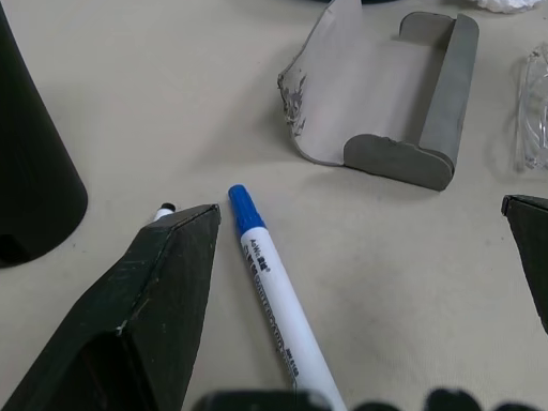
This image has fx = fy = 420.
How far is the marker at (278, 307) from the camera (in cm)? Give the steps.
Real size ≈ 1.1 cm
Endpoints: (266, 313), (297, 299)
Size in the image = √((297 − 266)² + (313 − 299)²) = 34 px
Depth = focal length × real size / size in the image = 420 × 1.1 / 34 = 13.6 cm
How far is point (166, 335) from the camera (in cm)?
6.7
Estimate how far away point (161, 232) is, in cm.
7.6
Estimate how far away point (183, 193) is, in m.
0.184
